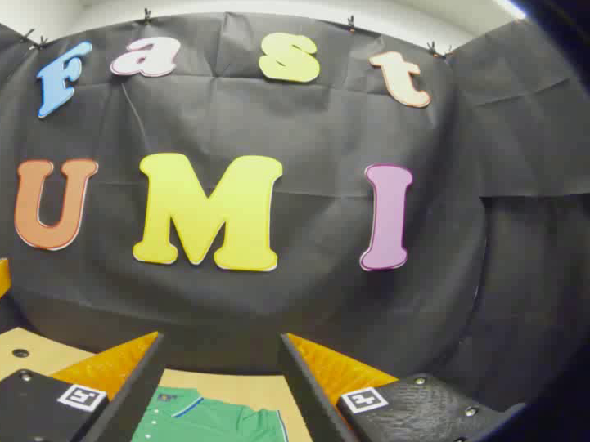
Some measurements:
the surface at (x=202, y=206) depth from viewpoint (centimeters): 58.0
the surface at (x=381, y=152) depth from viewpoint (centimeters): 70.3
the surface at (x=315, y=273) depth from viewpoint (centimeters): 62.0
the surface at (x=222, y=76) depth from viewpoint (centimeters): 64.9
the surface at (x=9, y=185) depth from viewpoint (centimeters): 40.8
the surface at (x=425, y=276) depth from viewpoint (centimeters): 68.6
